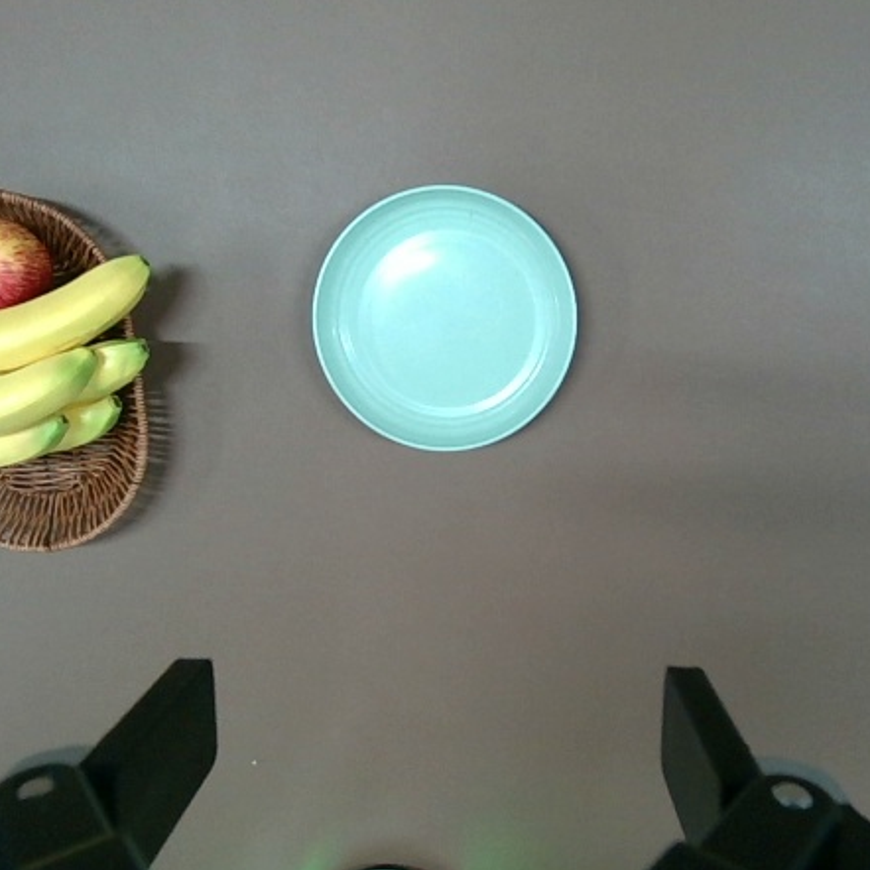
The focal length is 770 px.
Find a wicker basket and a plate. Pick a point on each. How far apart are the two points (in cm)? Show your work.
Wicker basket: at (52, 502), depth ≈ 62.0 cm
Plate: at (445, 310), depth ≈ 58.7 cm
Difference in the image plane ≈ 35.8 cm
Depth difference = 62.0 - 58.7 = 3.3 cm
Distance = √(difference in the image plane² + depth difference²) = √(35.8² + 3.3²) = 36.0 cm
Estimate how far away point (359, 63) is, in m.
0.559
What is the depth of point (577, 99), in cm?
56.1
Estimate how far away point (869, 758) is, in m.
0.657
